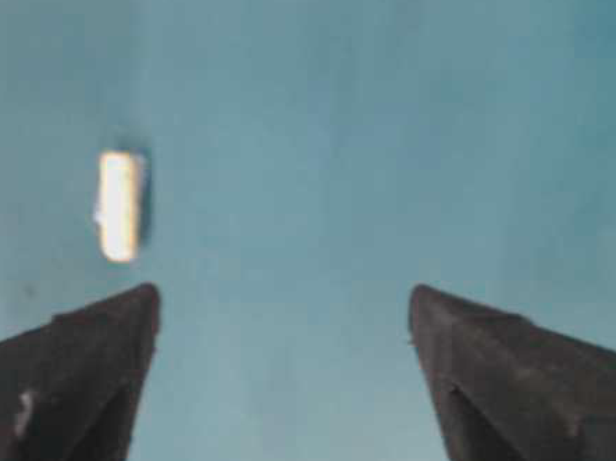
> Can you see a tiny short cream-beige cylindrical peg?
Yep
